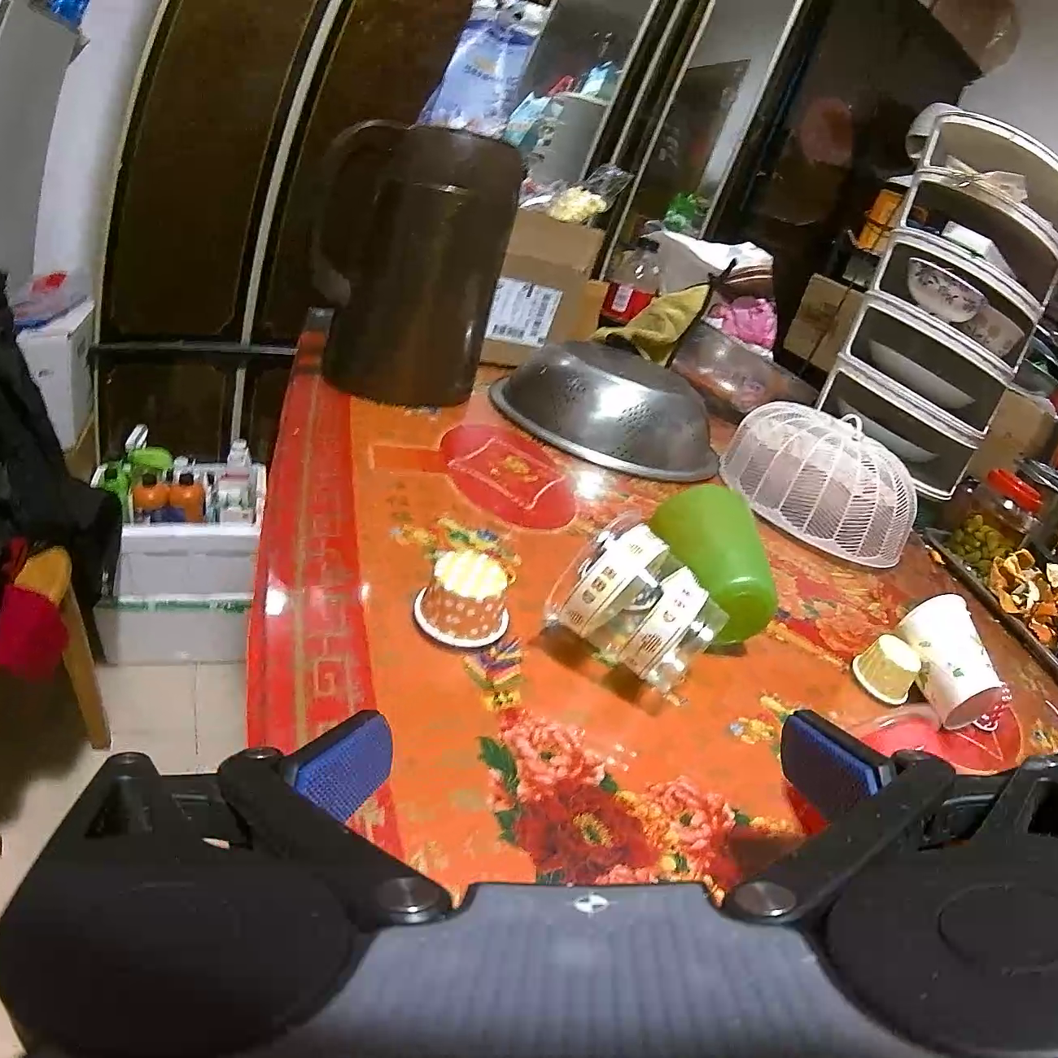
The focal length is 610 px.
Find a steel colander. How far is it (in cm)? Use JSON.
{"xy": [610, 420], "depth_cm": 54.5}
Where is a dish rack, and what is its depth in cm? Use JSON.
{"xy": [952, 302], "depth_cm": 56.9}
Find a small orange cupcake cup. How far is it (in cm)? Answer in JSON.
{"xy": [464, 599], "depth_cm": 28.2}
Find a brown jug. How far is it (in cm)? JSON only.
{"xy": [415, 261], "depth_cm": 45.4}
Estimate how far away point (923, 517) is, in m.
0.72
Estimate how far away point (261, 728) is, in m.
0.22
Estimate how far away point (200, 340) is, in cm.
90.2
